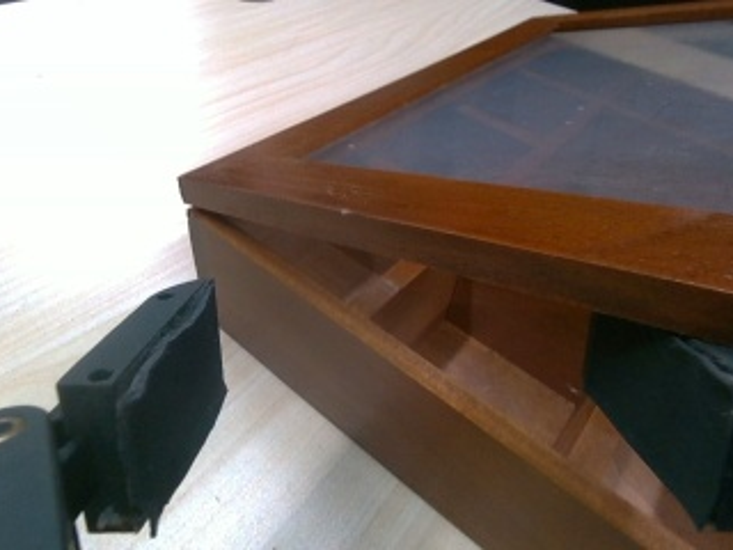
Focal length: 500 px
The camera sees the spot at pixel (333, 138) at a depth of 18.2 cm.
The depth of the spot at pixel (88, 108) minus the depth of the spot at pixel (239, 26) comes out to -11.1 cm.
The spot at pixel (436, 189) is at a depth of 10.6 cm.
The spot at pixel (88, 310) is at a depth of 18.9 cm.
